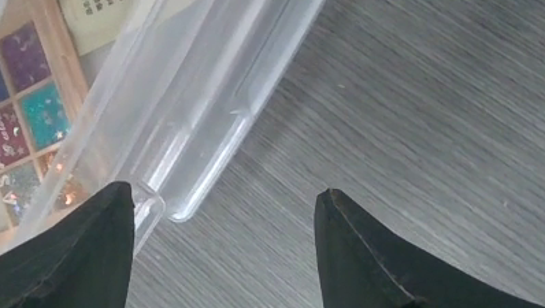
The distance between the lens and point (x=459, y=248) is 29 centimeters.
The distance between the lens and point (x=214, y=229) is 33 centimeters.
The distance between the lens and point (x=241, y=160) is 32 centimeters.
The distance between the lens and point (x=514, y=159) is 27 centimeters.
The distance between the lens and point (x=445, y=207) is 29 centimeters.
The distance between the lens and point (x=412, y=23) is 28 centimeters.
